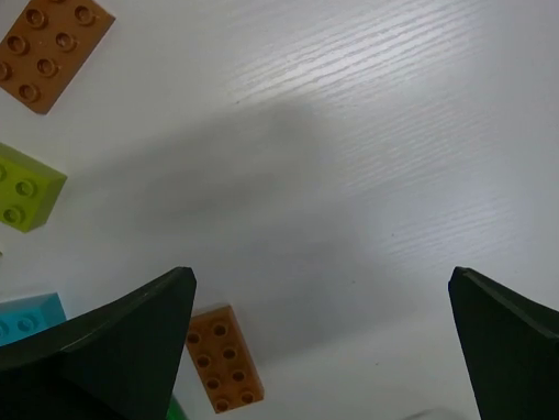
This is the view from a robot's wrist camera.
Measured horizontally, which side edge of the photo is a longer distance from the lime green brick at pixel (14, 188): right or left?
Answer: right
Scanning sideways across the image, starting from which edge, right or left, would the orange-brown lego at pixel (60, 25) turn up sooner?
Answer: left
To centre the lime green brick at pixel (14, 188) in the photo, should the camera be panned right or left?
Answer: left
